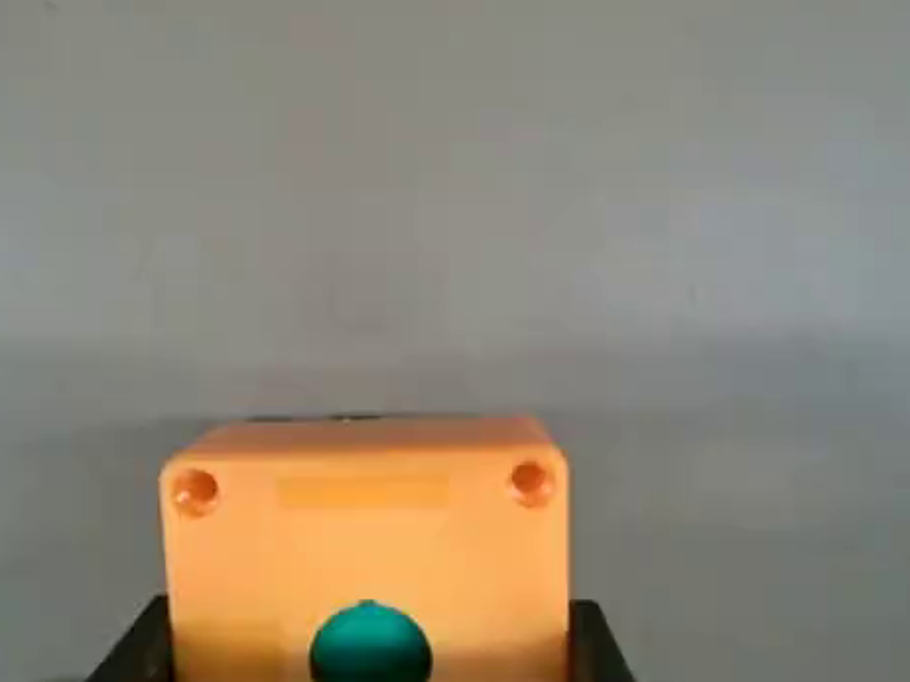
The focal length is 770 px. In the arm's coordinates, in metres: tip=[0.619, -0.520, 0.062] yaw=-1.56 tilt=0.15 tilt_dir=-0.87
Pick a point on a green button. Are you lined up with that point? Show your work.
Green button: pixel (369, 657)
Where the gripper would land: (380, 621)
Gap right in the picture ~ -0.003 m
Gap up in the picture ~ -0.001 m
Picture right, in the arm's axes = (cos(yaw), sin(yaw)) = (cos(-1.56), sin(-1.56)) = (0.011, -1.000)
Picture up, in the arm's axes = (-sin(yaw), cos(yaw)) = (1.000, 0.011)
Move = gap right * picture right + gap up * picture up = -0.003 * (0.011, -1.000) + (-0.001) * (1.000, 0.011) = (-0.001, 0.003) m
Target = tip + move = (0.619, -0.520) + (-0.001, 0.003) = (0.618, -0.517) m
Distance to move = sqrt((-0.001)**2 + 0.003**2) = 0.003 m
Lined up (within 0.02 m)? 0.003 < 0.02, so yes
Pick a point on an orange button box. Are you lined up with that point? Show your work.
Orange button box: pixel (365, 539)
Where the gripper would land: (380, 621)
Gap right in the picture ~ -0.004 m
Gap up in the picture ~ 0.021 m
Picture right, in the arm's axes = (cos(yaw), sin(yaw)) = (cos(-1.56), sin(-1.56)) = (0.011, -1.000)
Picture up, in the arm's axes = (-sin(yaw), cos(yaw)) = (1.000, 0.011)
Move = gap right * picture right + gap up * picture up = -0.004 * (0.011, -1.000) + 0.021 * (1.000, 0.011) = (0.021, 0.004) m
Target = tip + move = (0.619, -0.520) + (0.021, 0.004) = (0.640, -0.516) m
Distance to move = sqrt(0.021**2 + 0.004**2) = 0.021 m
Lined up (within 0.02 m)? 0.021 >= 0.02, so no
